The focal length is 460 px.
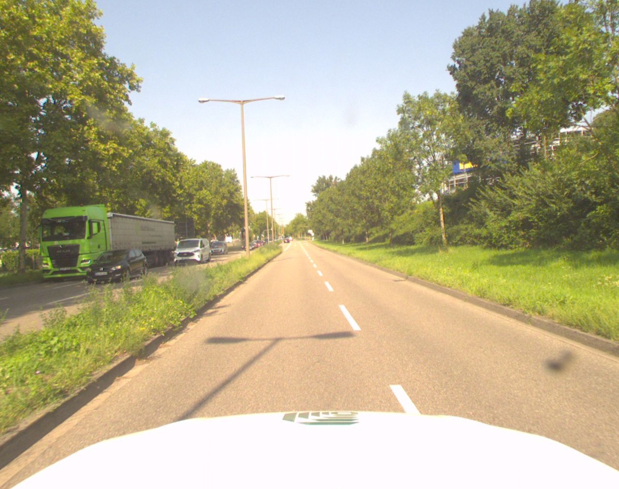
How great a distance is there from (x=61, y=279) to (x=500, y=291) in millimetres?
20509

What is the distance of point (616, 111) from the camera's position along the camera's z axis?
40.2ft

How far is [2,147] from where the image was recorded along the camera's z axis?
19698 millimetres

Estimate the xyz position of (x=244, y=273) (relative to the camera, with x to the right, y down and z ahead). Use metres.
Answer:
(-2.46, 1.08, 17.58)

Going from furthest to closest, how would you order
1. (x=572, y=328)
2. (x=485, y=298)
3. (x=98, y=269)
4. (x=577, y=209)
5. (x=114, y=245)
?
(x=114, y=245)
(x=98, y=269)
(x=577, y=209)
(x=485, y=298)
(x=572, y=328)

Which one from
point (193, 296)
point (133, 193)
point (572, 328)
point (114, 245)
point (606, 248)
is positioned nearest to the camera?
point (572, 328)

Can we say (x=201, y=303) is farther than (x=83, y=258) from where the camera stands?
No

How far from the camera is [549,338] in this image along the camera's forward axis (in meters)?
6.94

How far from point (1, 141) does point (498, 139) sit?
26.2 metres

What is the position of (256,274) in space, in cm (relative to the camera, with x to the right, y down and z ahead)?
(-246, 136, 2130)

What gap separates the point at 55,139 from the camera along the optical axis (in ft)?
70.2

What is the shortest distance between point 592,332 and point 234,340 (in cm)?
518

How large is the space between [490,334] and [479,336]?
20 centimetres

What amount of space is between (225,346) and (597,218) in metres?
14.8

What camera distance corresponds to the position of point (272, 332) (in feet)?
25.9

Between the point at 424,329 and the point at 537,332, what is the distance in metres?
1.75

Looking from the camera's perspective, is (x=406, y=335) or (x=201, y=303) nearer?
(x=406, y=335)

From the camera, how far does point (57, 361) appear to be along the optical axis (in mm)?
5163

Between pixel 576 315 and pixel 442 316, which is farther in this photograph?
pixel 442 316

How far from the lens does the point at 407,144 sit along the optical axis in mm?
24639

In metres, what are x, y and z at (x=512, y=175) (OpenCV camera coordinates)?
(12.59, -4.26, 28.53)

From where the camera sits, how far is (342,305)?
10.7 meters

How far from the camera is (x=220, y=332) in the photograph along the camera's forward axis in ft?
26.2
